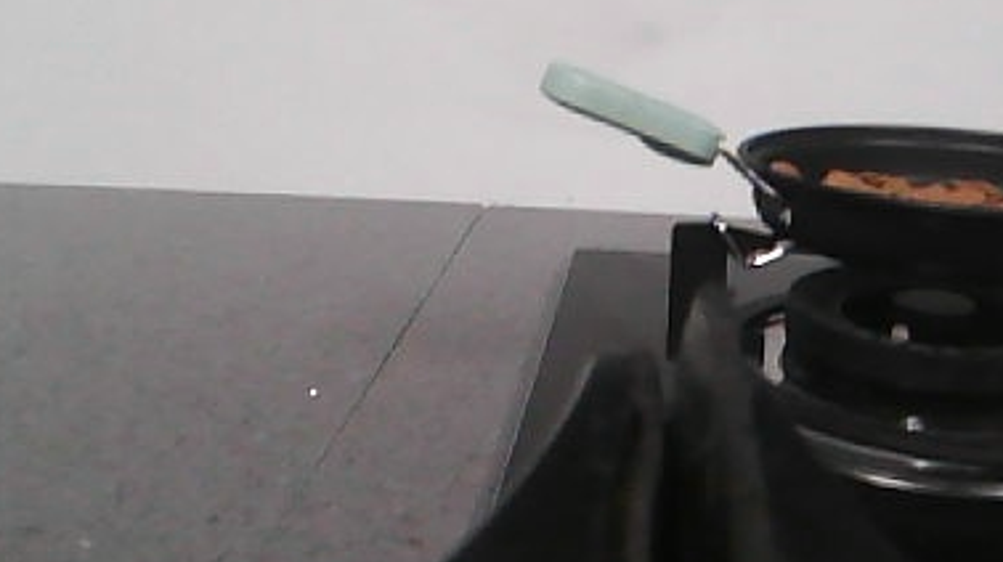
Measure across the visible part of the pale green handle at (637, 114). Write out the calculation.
True span ≈ 6.6 cm
Opposite edges: (545, 71), (723, 155)
Apparent span = sqrt((723 - 545)^2 + (155 - 71)^2) = 197 px
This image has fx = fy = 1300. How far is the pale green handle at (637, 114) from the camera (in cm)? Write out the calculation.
Distance from the camera = focal length * true span / apparent span = 1300 * 6.6 / 197 = 43.6 cm
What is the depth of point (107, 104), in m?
0.75
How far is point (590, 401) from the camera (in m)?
0.12
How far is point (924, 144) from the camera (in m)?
0.56
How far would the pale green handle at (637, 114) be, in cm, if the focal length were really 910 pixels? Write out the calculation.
Distance from the camera = focal length * true span / apparent span = 910 * 6.6 / 197 = 30.5 cm
